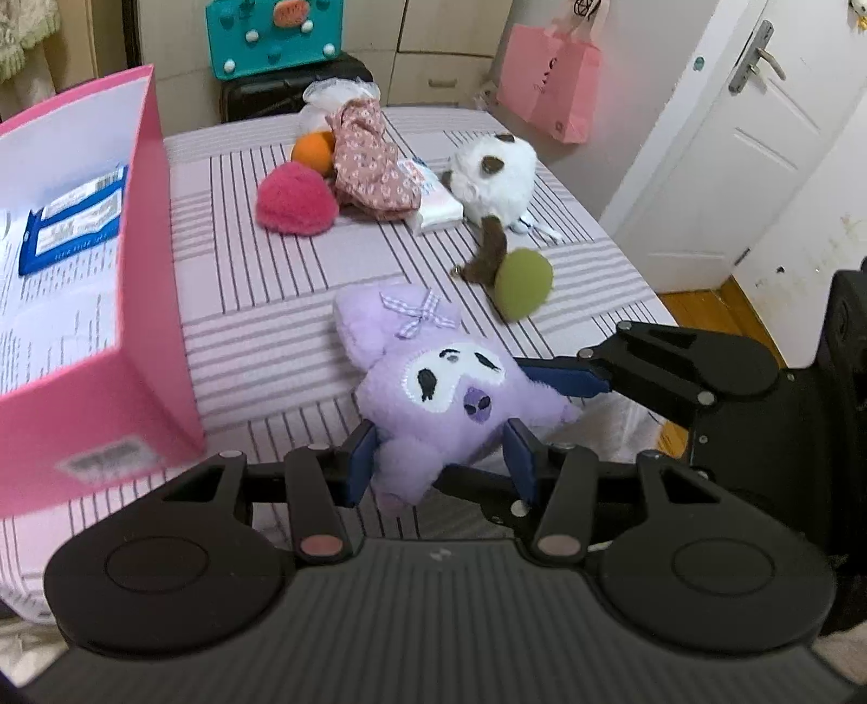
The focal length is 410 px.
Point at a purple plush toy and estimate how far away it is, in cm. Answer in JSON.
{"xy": [434, 389], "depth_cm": 15.2}
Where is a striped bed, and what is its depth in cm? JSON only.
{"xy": [255, 281], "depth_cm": 25.0}
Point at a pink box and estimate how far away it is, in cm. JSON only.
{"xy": [136, 346], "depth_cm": 11.0}
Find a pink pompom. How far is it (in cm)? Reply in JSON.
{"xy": [296, 200], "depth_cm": 25.8}
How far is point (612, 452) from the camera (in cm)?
24.2
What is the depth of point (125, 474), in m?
0.146
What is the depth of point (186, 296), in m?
0.231
